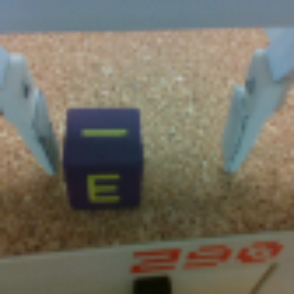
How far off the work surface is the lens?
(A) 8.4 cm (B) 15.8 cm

(B)

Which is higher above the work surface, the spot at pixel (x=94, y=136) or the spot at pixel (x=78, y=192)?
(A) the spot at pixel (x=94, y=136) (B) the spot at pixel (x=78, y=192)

(A)

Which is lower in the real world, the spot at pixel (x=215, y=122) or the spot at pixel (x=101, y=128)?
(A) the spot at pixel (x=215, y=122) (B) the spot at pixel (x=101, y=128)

(A)

